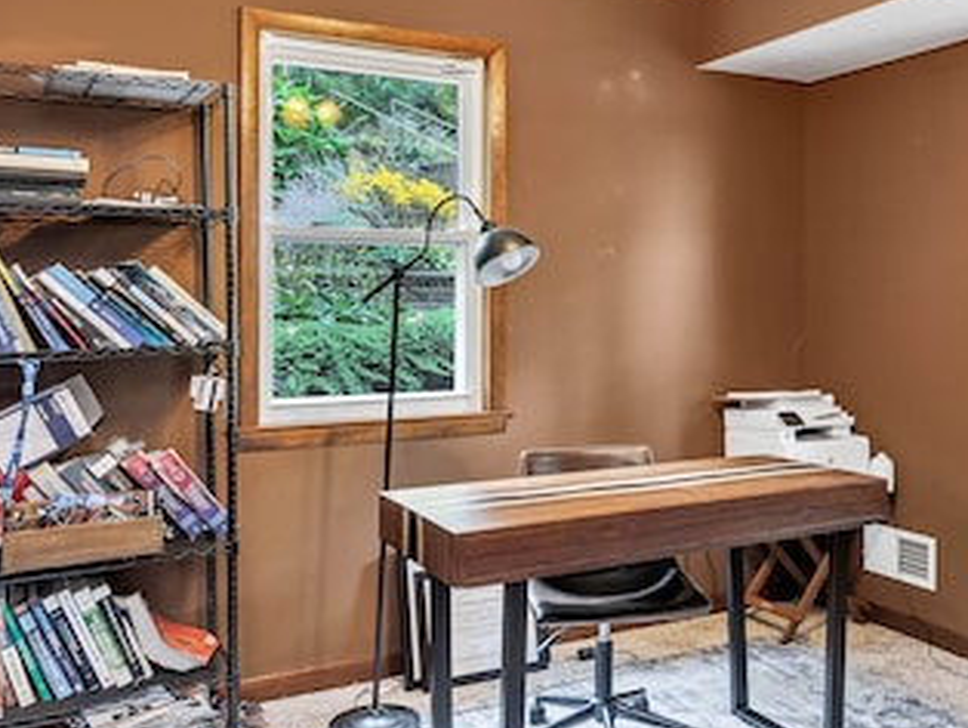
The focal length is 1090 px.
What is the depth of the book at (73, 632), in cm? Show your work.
Edge pixels: (55, 592), (108, 686)
True span ≈ 29.3 cm
Span in the image = sqrt((108 - 55)^2 + (686 - 592)^2) = 108 px
Depth = focal length * true span / span in the image = 1090 * 29.3 / 108 = 295.7 cm
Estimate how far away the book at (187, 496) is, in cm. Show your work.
Edge pixels: (148, 450), (224, 533)
True span ≈ 31.9 cm
Span in the image = sqrt((224 - 148)^2 + (533 - 450)^2) = 113 px
Depth = focal length * true span / span in the image = 1090 * 31.9 / 113 = 307.7 cm
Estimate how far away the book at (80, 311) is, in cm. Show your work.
Edge pixels: (44, 267), (124, 349)
True span ≈ 30.1 cm
Span in the image = sqrt((124 - 44)^2 + (349 - 267)^2) = 115 px
Depth = focal length * true span / span in the image = 1090 * 30.1 / 115 = 285.3 cm
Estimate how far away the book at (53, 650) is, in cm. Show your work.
Edge pixels: (36, 598), (77, 693)
True span ≈ 27.9 cm
Span in the image = sqrt((77 - 36)^2 + (693 - 598)^2) = 103 px
Depth = focal length * true span / span in the image = 1090 * 27.9 / 103 = 295.3 cm
